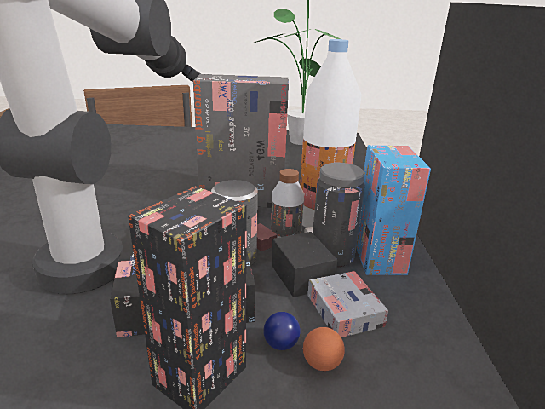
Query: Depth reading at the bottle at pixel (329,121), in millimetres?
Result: About 647 mm.
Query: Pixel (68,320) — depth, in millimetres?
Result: About 519 mm from the camera.
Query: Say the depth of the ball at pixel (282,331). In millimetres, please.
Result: Estimated at 465 mm.
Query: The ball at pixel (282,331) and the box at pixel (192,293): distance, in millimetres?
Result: Close to 158 mm.
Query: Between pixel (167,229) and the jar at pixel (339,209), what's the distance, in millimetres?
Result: 314 mm
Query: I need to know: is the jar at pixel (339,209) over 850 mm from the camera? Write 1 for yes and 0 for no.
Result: 0
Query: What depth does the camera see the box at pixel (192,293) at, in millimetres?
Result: 344 mm from the camera.
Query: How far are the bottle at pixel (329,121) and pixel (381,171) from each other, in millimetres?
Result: Around 139 mm, point to point.
